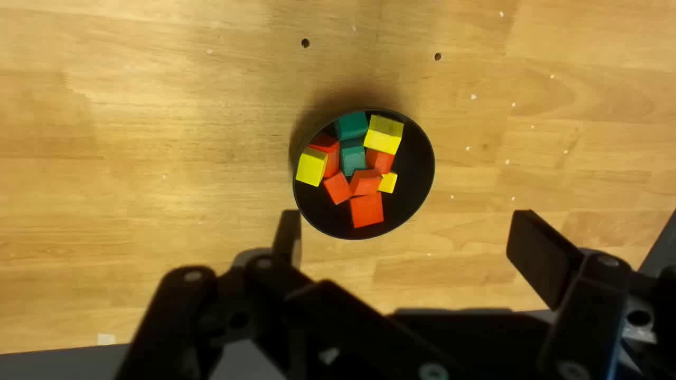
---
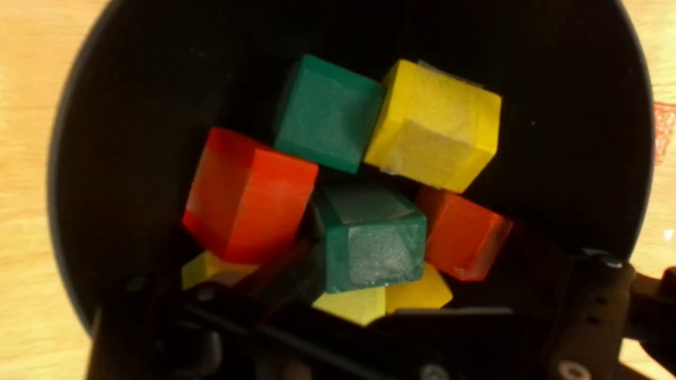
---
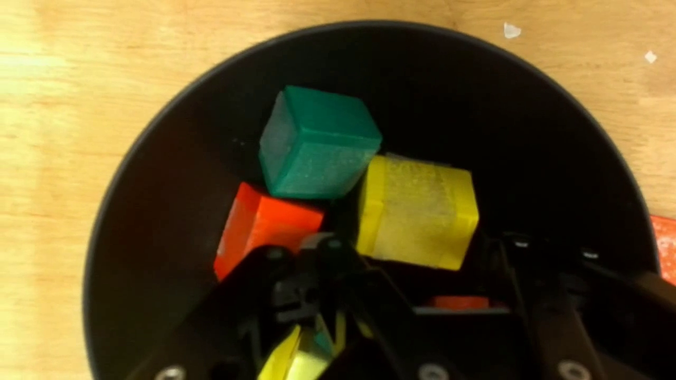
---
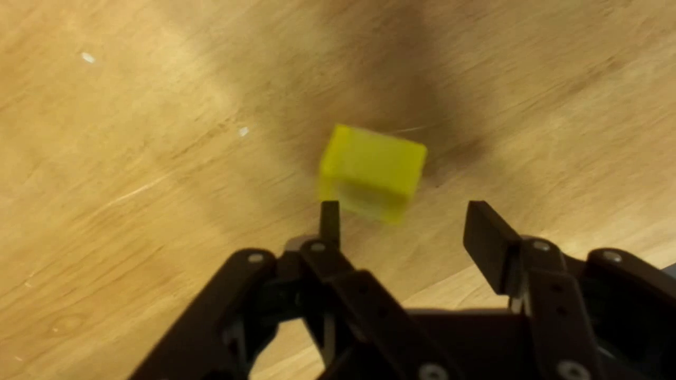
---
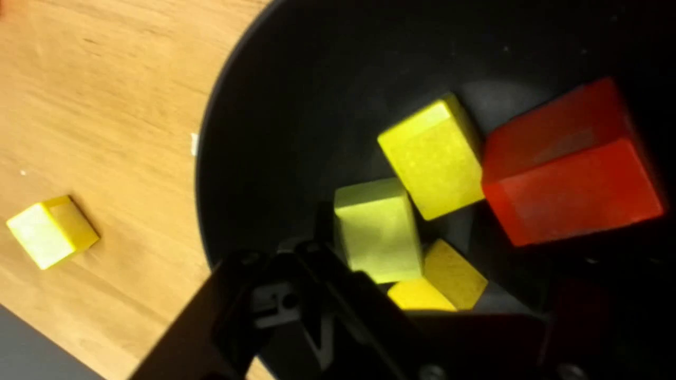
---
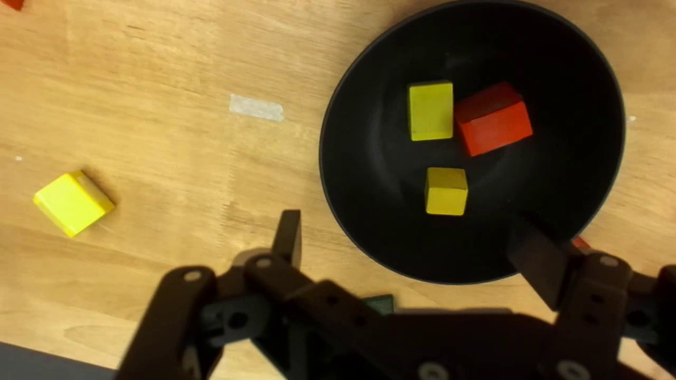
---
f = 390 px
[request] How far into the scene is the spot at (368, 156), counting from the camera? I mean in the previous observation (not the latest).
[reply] Roughly 16.5 centimeters.
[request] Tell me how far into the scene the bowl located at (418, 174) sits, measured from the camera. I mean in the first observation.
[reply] 50.0 centimeters or so.
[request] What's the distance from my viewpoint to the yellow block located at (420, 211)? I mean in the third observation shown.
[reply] The yellow block located at (420, 211) sits about 13.6 centimeters away.
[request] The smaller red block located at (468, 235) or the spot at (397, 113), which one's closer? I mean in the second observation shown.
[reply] The spot at (397, 113) is nearer.
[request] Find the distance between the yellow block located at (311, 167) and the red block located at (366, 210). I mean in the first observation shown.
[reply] Close to 10.4 centimeters.
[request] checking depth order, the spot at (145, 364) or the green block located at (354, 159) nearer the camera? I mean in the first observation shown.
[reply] Should be the spot at (145, 364).
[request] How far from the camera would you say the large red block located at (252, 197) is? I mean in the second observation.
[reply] The depth is 12.2 centimeters.
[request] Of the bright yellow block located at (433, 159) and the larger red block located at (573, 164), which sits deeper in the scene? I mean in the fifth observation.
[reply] The bright yellow block is the more distant one.
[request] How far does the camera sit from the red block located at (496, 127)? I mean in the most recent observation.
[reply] Looks like 24.6 centimeters.
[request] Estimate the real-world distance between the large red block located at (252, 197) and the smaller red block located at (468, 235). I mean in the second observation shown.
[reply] It comes to 8.3 centimeters.
